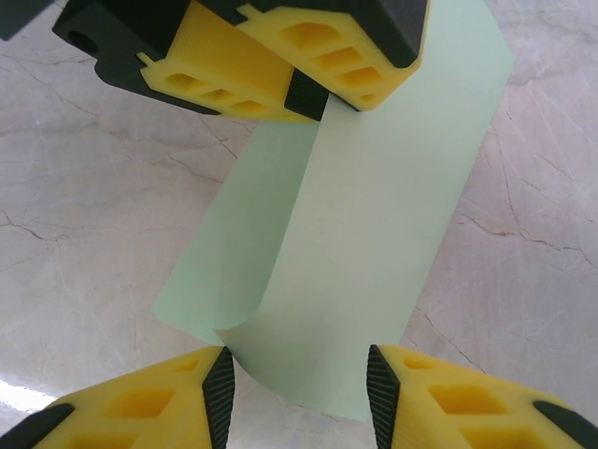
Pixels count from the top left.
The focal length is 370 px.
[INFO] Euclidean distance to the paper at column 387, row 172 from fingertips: 7.4 cm
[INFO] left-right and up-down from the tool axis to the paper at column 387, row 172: right: 3.2 cm, then up: 3.1 cm
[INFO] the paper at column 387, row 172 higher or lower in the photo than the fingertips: higher
